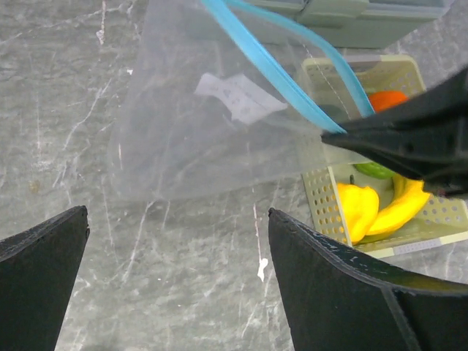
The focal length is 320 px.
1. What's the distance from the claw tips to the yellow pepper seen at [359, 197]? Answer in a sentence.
The distance separating the yellow pepper seen at [359, 197] from the fingertips is 0.376 metres.
